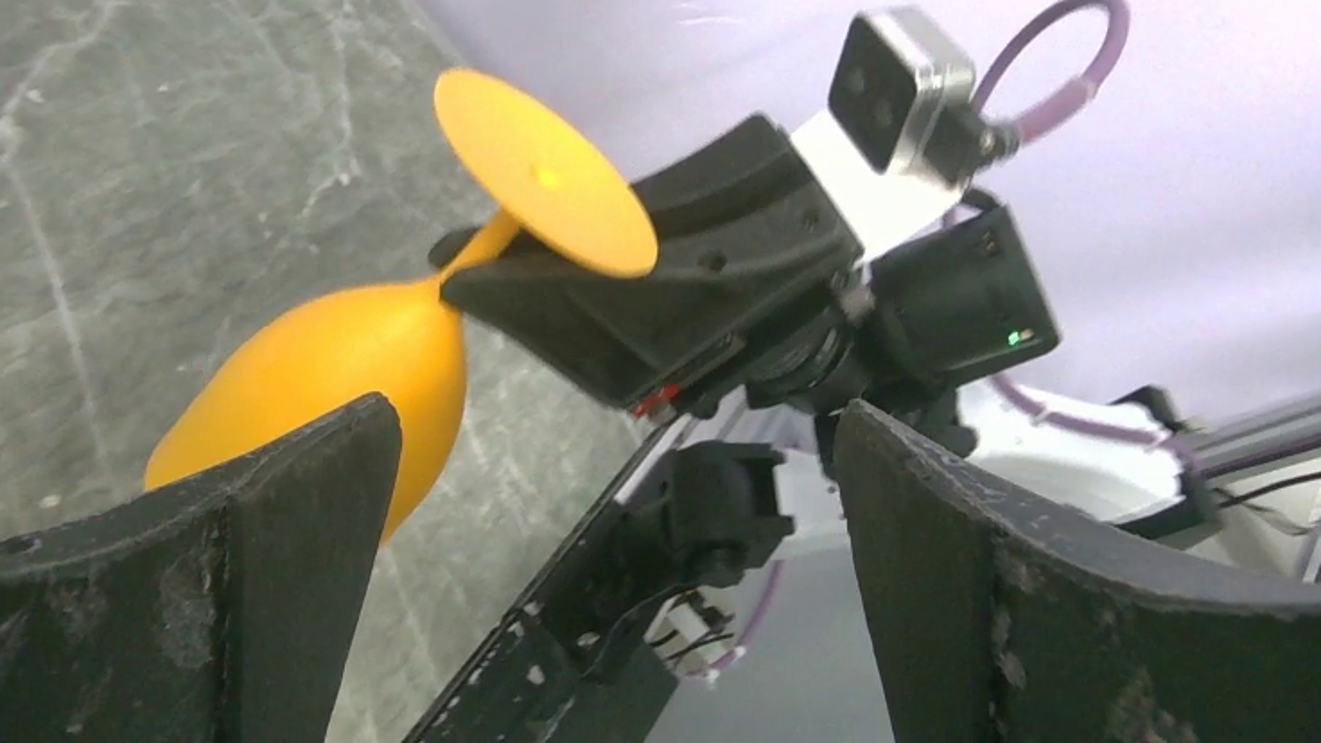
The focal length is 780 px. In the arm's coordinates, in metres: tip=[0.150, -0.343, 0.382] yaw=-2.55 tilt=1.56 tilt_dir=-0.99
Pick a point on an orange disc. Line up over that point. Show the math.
Orange disc: at (555, 185)
Going straight down, the gripper lands at: (191, 721)
Offset right in the image: about -0.007 m (measured parallel to the ground, though from here the point appears right of the landing spot)
Offset up in the image: about 0.077 m
Image right, in the arm's axes = (cos(yaw), sin(yaw)) = (cos(-2.55), sin(-2.55)) = (-0.830, -0.558)
Image up, in the arm's axes = (-sin(yaw), cos(yaw)) = (0.558, -0.830)
Move = offset right * image right + offset up * image up = -0.007 * (-0.830, -0.558) + 0.077 * (0.558, -0.830) = (0.049, -0.060) m
New position = tip + move = (0.150, -0.343) + (0.049, -0.060) = (0.199, -0.403) m
Length of the move = sqrt(0.049^2 + (-0.060)^2) = 0.077 m
Lined up before moving (within 0.02 m)? 0.077 >= 0.02, so no
